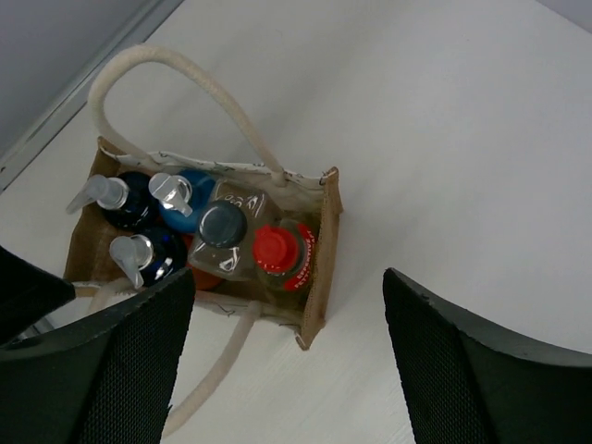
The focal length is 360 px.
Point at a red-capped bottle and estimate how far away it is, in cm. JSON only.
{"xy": [282, 247], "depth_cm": 22.6}
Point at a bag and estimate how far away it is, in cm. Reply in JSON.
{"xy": [294, 191], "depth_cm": 31.0}
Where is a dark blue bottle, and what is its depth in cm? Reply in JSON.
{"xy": [151, 254], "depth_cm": 28.4}
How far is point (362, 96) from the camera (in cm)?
44.8
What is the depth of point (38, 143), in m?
0.521
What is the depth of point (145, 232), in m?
0.307
